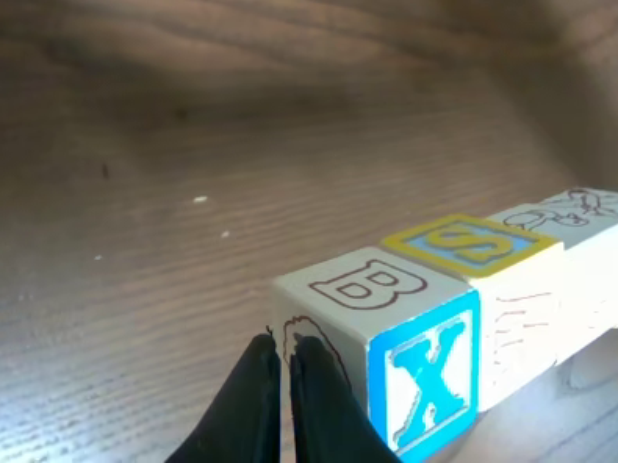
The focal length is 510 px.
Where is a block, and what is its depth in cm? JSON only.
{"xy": [390, 313], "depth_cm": 8.8}
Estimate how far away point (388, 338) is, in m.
0.08
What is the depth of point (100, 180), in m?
0.18
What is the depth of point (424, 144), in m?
0.28
